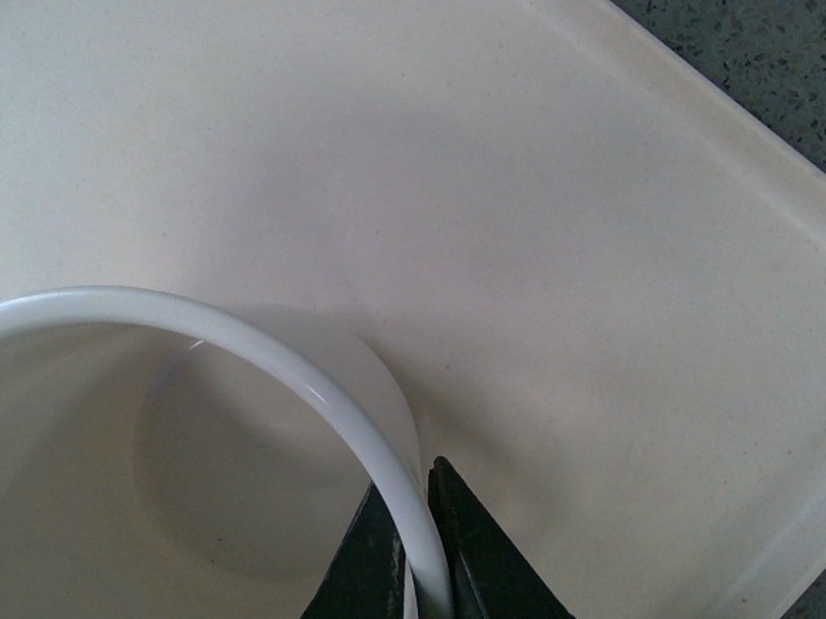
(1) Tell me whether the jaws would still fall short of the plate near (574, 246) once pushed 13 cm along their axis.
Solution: no
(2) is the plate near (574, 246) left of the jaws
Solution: no
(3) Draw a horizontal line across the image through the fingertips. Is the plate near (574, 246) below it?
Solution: no
